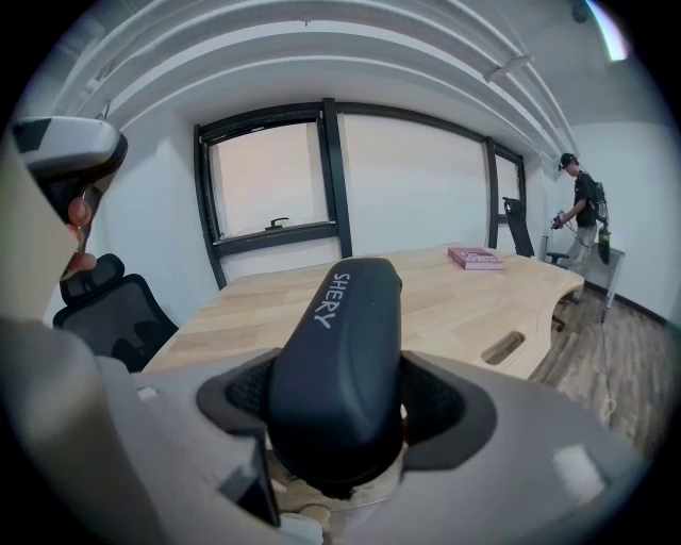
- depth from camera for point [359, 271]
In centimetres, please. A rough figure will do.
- 12 cm
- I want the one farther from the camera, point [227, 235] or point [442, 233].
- point [442, 233]
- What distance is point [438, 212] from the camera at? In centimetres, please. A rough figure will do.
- 127 cm
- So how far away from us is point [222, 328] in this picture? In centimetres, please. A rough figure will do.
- 34 cm
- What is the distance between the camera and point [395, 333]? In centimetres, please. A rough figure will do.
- 10 cm
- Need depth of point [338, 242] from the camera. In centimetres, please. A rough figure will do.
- 111 cm
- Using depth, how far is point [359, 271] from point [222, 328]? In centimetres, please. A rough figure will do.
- 40 cm
